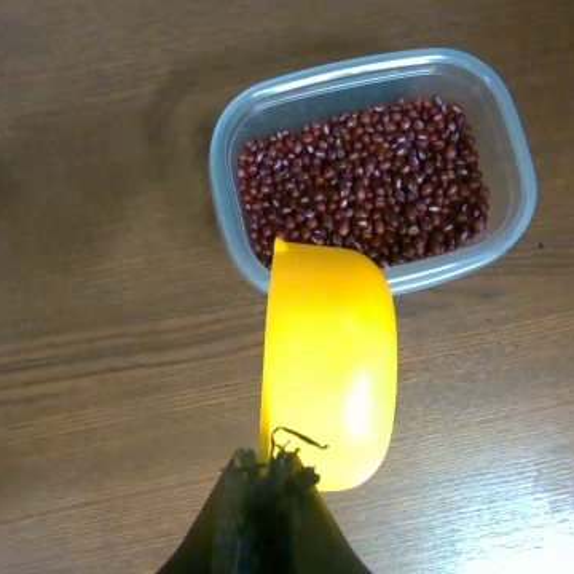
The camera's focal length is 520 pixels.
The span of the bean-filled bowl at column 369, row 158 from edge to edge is 162 millimeters.
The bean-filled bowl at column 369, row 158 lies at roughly 293 millimeters from the camera.
